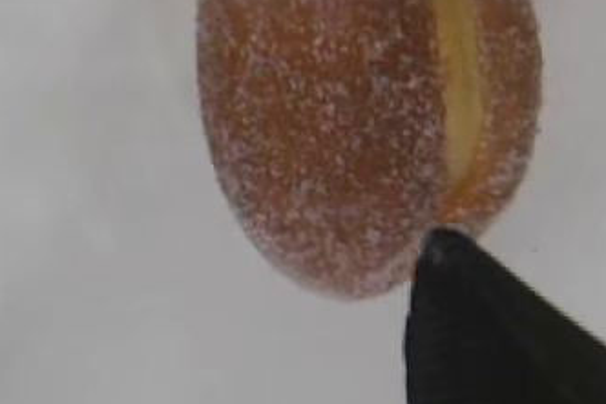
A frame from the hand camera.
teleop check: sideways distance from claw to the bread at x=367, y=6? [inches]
Roughly 1.2 inches to the right for the bread at x=367, y=6.

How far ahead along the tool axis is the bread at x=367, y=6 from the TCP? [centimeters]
3.6 centimeters forward.

